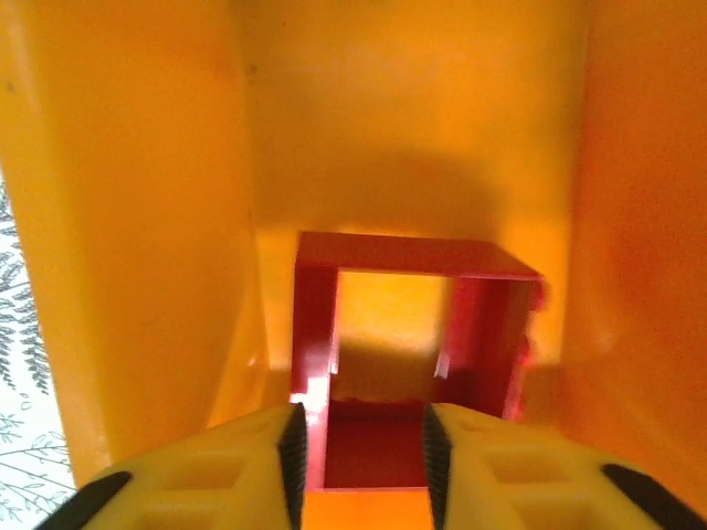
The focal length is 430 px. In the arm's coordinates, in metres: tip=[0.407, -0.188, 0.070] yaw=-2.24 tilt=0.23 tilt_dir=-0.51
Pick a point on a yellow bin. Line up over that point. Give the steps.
Yellow bin: at (180, 135)
Where the gripper would land: (369, 340)
Offset right in the image ≈ -0.038 m
Offset up in the image ≈ 0.061 m
Image right, in the arm's axes = (cos(yaw), sin(yaw)) = (cos(-2.24), sin(-2.24)) = (-0.620, -0.784)
Image up, in the arm's axes = (-sin(yaw), cos(yaw)) = (0.784, -0.620)
Move = offset right · image right + offset up · image up = -0.038 · (-0.620, -0.784) + 0.061 · (0.784, -0.620) = (0.071, -0.008) m
Goal = tip + move = (0.407, -0.188) + (0.071, -0.008) = (0.478, -0.196) m
Distance to move = √(0.071² + (-0.008)²) = 0.071 m
Lined up before the move (within 0.02 m)? 0.071 ≥ 0.02, so no
